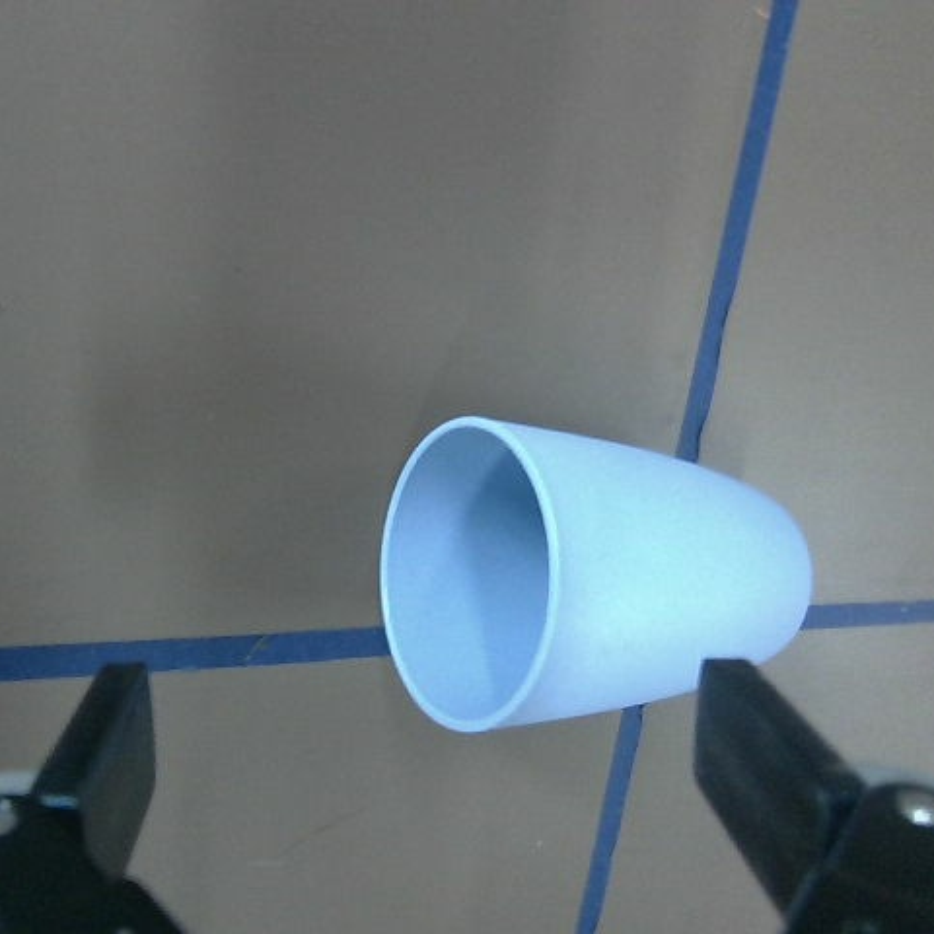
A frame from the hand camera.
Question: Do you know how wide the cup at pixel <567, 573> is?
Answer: Around 6.7 cm across.

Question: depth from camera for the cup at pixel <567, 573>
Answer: Roughly 20.1 cm from the viewpoint.

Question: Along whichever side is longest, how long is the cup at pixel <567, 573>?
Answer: Roughly 12.1 cm at its longest.

